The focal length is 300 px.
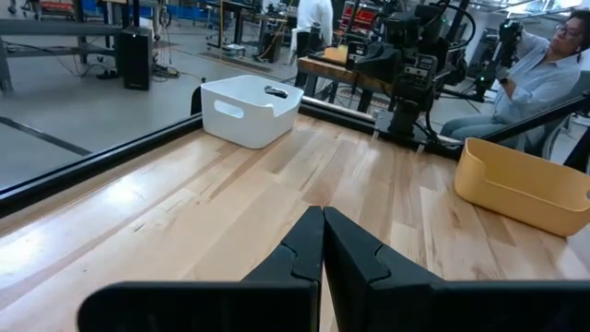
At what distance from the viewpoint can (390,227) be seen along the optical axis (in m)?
0.40

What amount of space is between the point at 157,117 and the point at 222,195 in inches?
103.32

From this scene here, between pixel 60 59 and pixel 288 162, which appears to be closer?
pixel 288 162

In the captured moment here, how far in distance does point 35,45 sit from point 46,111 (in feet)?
3.91

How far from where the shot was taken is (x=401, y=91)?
26.30 inches

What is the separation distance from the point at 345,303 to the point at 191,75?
4.53 metres

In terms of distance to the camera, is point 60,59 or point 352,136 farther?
point 60,59

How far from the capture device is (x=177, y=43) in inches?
208.55

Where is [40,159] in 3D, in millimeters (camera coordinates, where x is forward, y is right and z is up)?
(1796, -1560, 57)

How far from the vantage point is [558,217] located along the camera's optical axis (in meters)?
0.45

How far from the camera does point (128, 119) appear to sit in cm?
254.8

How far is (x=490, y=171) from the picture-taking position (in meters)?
0.58

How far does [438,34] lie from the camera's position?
22.62 inches

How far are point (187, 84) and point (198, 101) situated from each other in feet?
11.21

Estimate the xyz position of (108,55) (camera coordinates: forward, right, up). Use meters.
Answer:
(3.402, -2.167, 1.296)

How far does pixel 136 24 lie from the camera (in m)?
3.73

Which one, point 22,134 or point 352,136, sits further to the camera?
point 22,134

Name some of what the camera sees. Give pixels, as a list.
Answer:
- person seated [553,64]
